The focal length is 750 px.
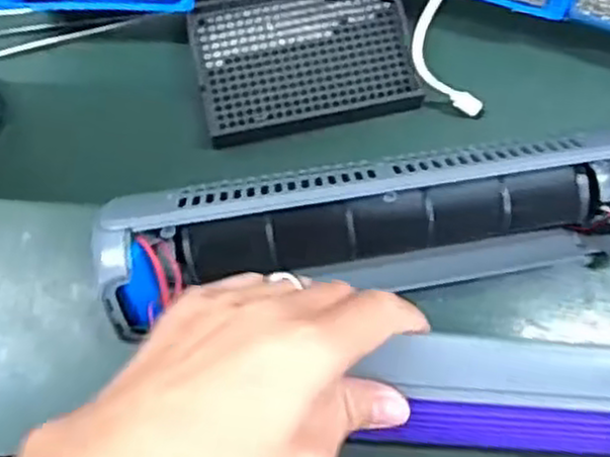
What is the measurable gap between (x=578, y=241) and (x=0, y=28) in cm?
39.8

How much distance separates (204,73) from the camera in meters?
0.476

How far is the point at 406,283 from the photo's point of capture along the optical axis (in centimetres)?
44.0

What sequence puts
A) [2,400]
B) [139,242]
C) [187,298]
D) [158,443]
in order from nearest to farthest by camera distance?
[158,443] → [187,298] → [139,242] → [2,400]

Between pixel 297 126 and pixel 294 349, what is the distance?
0.748ft

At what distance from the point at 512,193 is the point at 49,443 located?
0.867 feet

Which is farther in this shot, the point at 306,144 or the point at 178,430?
the point at 306,144

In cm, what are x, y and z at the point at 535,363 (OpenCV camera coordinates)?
(10.8, 6.3, 34.1)

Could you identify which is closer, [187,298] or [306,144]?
[187,298]

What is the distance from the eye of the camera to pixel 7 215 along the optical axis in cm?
48.6

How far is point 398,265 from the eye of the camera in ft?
1.450

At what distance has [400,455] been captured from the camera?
1.596 ft

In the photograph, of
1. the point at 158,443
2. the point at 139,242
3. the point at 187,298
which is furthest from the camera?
the point at 139,242

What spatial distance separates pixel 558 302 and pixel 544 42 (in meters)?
0.178

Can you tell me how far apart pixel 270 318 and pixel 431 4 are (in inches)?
9.48

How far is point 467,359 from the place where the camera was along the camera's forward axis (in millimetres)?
343

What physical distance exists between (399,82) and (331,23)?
0.193 ft

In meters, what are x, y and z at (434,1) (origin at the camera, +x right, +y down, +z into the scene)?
(0.077, -0.134, 0.437)

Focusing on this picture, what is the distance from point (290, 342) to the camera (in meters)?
0.276

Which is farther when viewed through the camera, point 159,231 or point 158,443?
point 159,231

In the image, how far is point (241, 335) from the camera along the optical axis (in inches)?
11.24

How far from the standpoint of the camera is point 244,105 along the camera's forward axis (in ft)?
1.554

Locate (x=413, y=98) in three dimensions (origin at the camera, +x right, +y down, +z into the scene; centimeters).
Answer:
(6.9, -8.2, 46.6)
